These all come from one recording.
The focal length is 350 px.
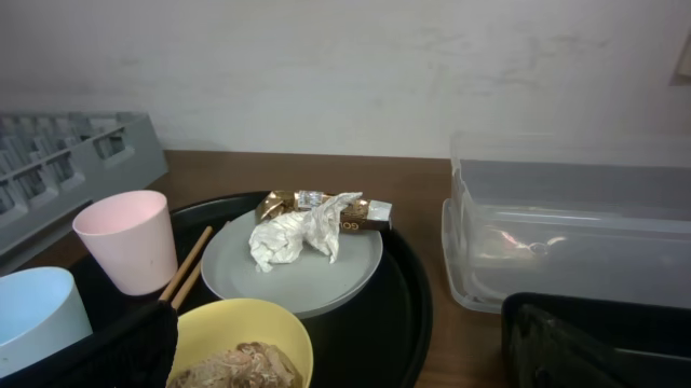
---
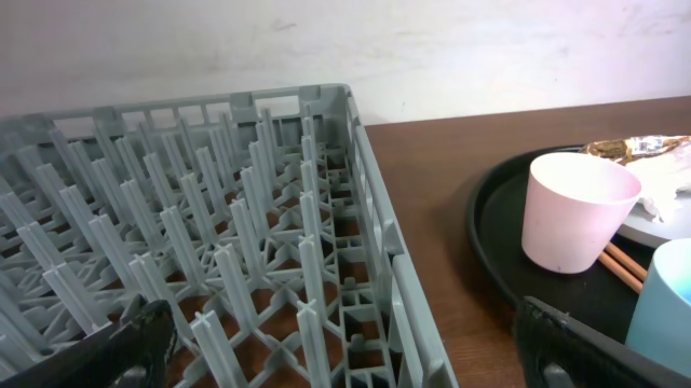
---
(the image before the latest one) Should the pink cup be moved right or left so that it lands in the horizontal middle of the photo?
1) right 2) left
1
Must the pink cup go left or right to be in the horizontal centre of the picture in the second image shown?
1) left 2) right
1
